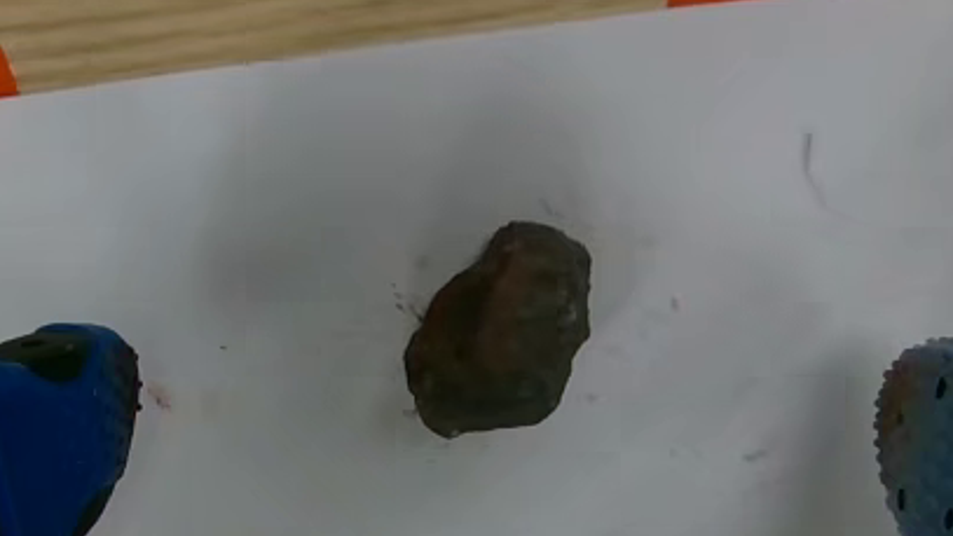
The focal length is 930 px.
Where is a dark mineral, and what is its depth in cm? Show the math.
Pixel: (502, 333)
Edge pixels: (452, 435), (555, 230)
Apparent size = sqrt((555 - 452)^2 + (435 - 230)^2) = 229 px
Physical size: about 2.9 cm
Distance from the camera = focal length * physical size / apparent size = 930 * 2.9 / 229 = 11.8 cm
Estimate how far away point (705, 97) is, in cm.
11.4
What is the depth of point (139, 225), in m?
0.12
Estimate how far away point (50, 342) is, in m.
0.10
